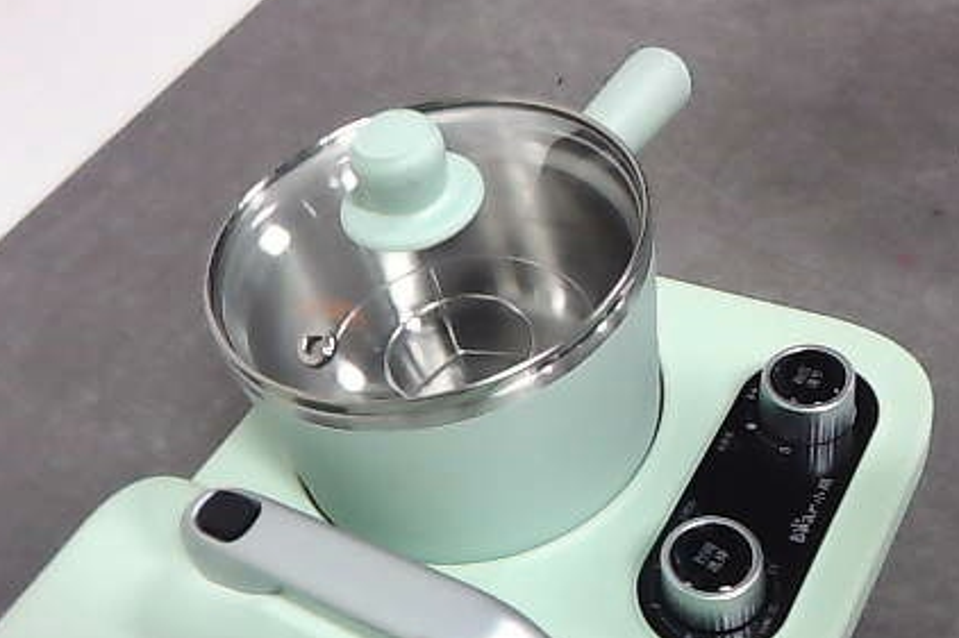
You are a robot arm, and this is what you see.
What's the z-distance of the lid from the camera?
Roughly 42.3 centimeters.

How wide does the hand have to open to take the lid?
10.5 centimeters, roughly.

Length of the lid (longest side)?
Around 15.5 centimeters, longest side.

